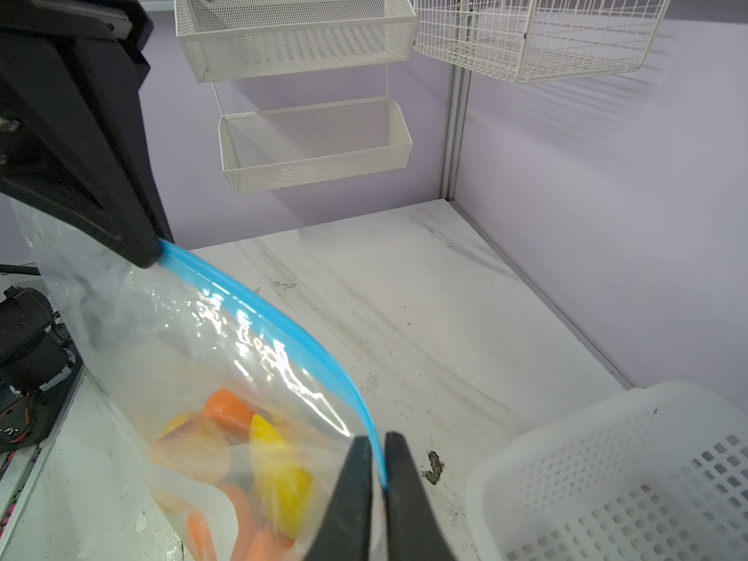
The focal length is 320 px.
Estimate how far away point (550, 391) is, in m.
0.41
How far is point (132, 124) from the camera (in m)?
0.13
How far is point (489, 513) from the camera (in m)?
0.26
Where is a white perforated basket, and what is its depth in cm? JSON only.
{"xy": [241, 38], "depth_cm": 42.8}
